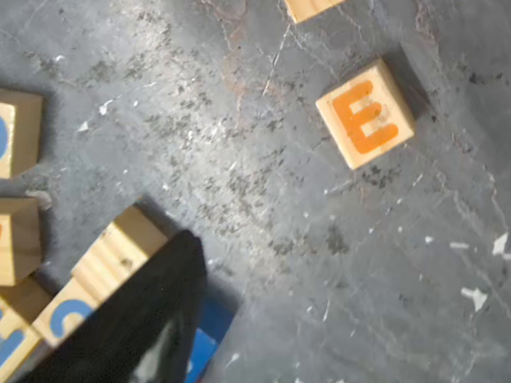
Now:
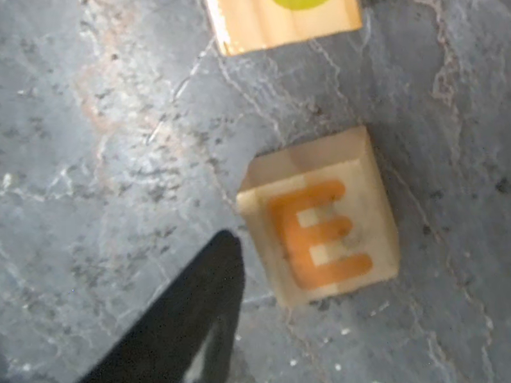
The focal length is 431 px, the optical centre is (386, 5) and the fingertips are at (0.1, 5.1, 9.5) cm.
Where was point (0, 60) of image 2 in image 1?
[181, 63]
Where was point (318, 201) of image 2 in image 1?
[359, 95]
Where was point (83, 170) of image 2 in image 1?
[230, 120]
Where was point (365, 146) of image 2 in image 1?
[381, 62]
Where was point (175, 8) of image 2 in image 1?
[267, 13]
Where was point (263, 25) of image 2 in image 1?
[312, 2]
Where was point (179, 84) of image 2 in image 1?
[274, 55]
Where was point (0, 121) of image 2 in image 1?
[184, 99]
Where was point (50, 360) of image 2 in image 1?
[224, 254]
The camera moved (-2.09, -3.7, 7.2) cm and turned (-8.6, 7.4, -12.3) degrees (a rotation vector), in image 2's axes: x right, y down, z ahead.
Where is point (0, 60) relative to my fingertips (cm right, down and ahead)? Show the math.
In image 1: (181, 63)
Lens distortion: small
Without the rotation = (181, 63) rotated by (8.6, -7.4, 12.3) degrees = (107, -54)
Parallax in y = -54 - 60 = -114 px
Pixels from centre = -54 - 5 = -59 px
Depth = (focal length * move down - pixels from centre * move ahead) / parallax = (431 * (-3.7) - (-59) * 7.2) / (-114) = (-1594.7 - (-424.8)) / (-114) = -1169.9 / (-114) = 10.3 cm
Right of the camera = (x - centre x) * depth / focal length = (0 - 386) * 10.3 / 431 = -9.2 cm
Down from the camera = (y - centre y) * depth / focal length = (60 - 5) * 10.3 / 431 = 1.3 cm
From the fingertips = (right, down, depth) - fingertips = (-9.2, 1.3, 10.3) - (0.1, 5.1, 9.5) = (-9.3, -3.8, 0.8) cm
Is that point where the fingertips would close? no
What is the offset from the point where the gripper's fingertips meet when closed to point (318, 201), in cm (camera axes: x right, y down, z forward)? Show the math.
In image 1: (359, 95)
Lens distortion: small
Without the rotation = (359, 95) rotated by (8.6, -7.4, 12.3) degrees = (292, 17)
Parallax in y = 17 - 201 = -184 px
Pixels from centre = 17 - 5 = 12 px
Depth = (focal length * move down - pixels from centre * move ahead) / parallax = (431 * (-3.7) - 12 * 7.2) / (-184) = (-1594.7 - 86.4) / (-184) = -1681.1 / (-184) = 9.1 cm
Right of the camera: about -1.4 cm
Down from the camera: about 3.9 cm
From the fingertips = (right, down, depth) - fingertips = (-1.4, 3.9, 9.1) - (0.1, 5.1, 9.5) = (-1.5, -1.2, -0.4) cm
Is that point where the fingertips would close? maybe
